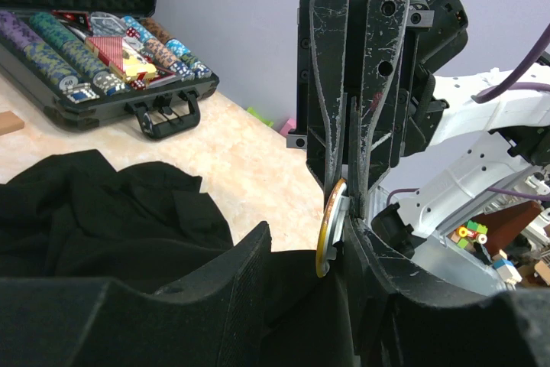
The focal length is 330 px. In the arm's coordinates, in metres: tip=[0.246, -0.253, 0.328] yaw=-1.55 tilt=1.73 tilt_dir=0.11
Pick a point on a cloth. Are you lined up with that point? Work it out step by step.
Cloth: pixel (81, 219)
Where the gripper would land if lowered vertically: (310, 226)
Offset right in the image ≈ -0.144 m
Offset up in the image ≈ 0.151 m
Image right, in the arm's axes = (cos(yaw), sin(yaw)) = (cos(-1.55), sin(-1.55)) = (0.021, -1.000)
Image up, in the arm's axes = (-sin(yaw), cos(yaw)) = (1.000, 0.021)
Move = offset right × image right + offset up × image up = -0.144 × (0.021, -1.000) + 0.151 × (1.000, 0.021) = (0.148, 0.147) m
Goal = tip + move = (0.246, -0.253) + (0.148, 0.147) = (0.394, -0.106) m
Distance to move = √(0.148² + 0.147²) = 0.209 m
Lined up (within 0.02 m)? 0.209 ≥ 0.02, so no
